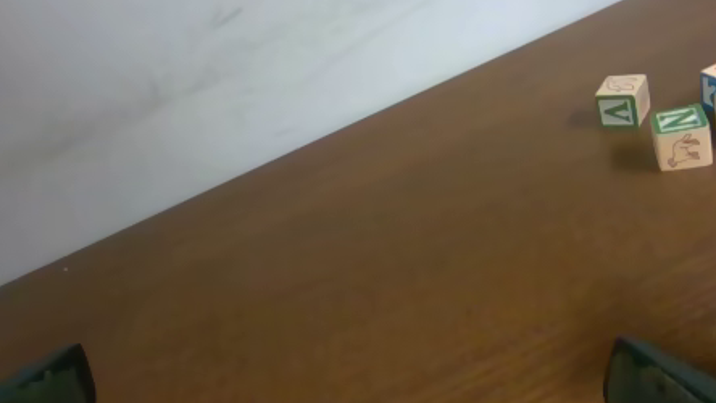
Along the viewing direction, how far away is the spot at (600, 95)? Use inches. 15.9 in
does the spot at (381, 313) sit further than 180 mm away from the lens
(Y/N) Y
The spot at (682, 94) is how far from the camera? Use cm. 41.6 cm
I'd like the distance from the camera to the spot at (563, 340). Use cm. 28.4 cm
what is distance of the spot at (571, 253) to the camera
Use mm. 330 mm
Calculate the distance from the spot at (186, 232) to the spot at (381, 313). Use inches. 11.8 in
